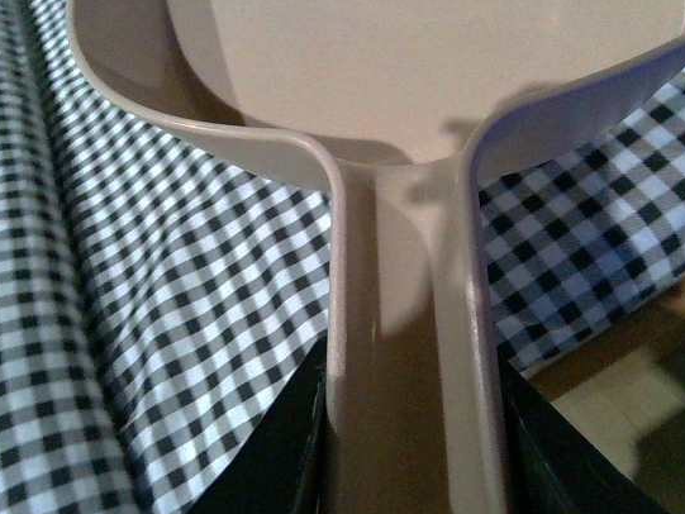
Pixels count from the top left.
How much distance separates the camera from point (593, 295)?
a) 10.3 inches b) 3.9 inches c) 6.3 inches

a) 10.3 inches

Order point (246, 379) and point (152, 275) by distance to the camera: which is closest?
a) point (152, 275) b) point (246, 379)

b) point (246, 379)

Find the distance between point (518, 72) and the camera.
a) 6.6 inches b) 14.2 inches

a) 6.6 inches

